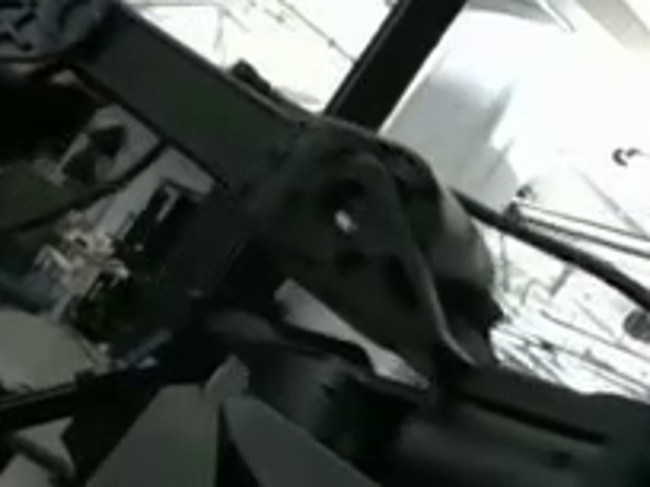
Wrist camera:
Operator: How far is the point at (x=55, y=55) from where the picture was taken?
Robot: 46.1 centimetres
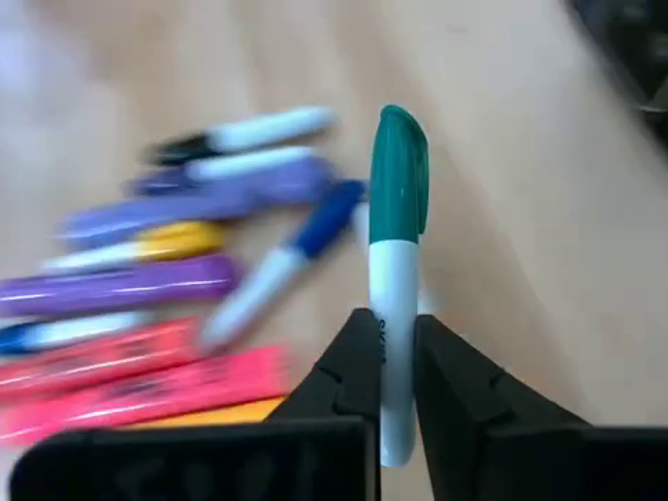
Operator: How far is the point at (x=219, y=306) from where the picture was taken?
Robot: 17.4 centimetres
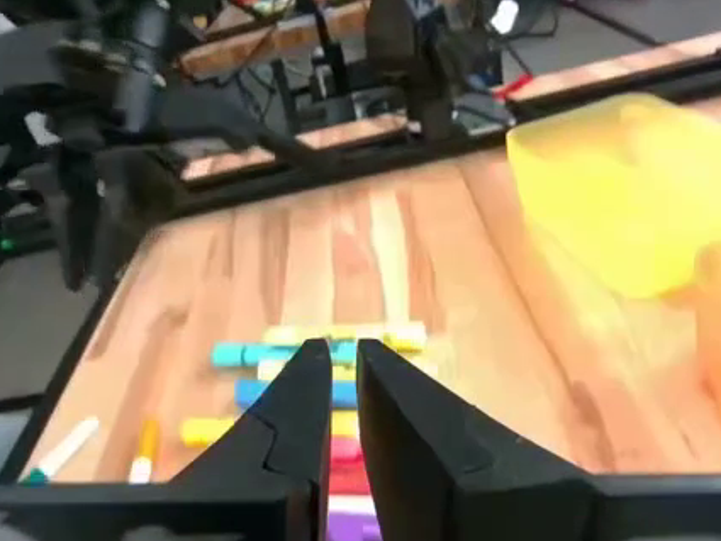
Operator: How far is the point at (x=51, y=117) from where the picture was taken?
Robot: 29.8 centimetres
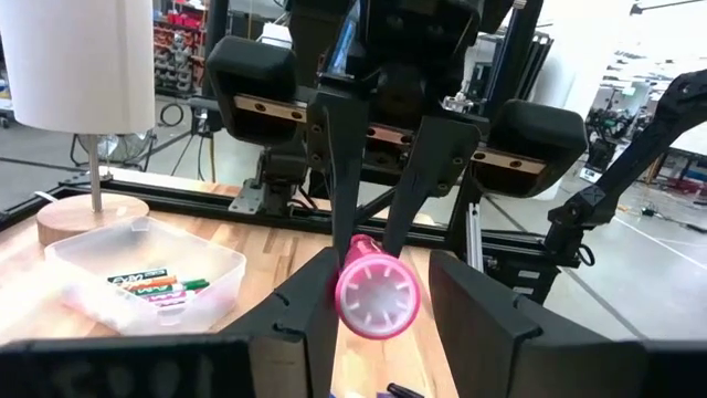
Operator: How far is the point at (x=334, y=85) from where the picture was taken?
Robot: 17.3 centimetres
